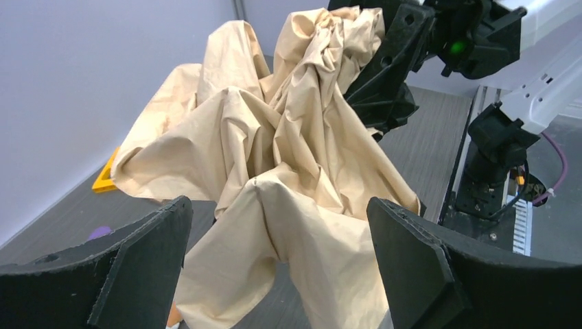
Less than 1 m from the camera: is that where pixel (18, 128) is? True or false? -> true
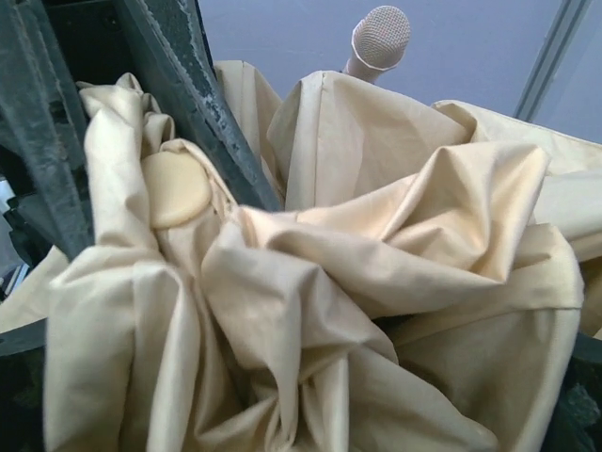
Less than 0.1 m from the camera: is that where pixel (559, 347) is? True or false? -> true
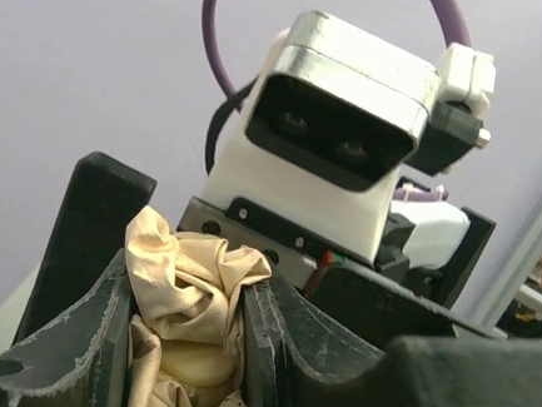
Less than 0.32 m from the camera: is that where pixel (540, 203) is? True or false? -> false
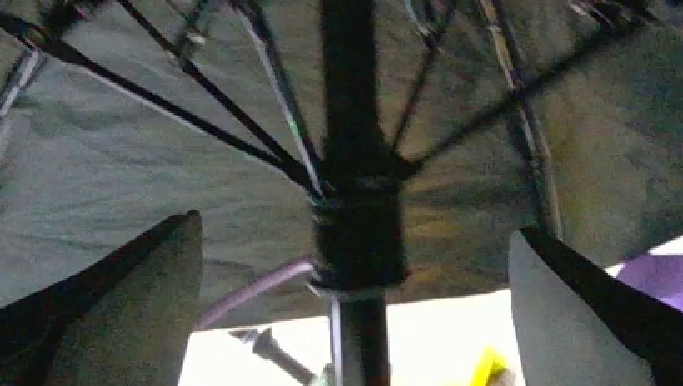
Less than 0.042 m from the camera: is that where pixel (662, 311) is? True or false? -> false
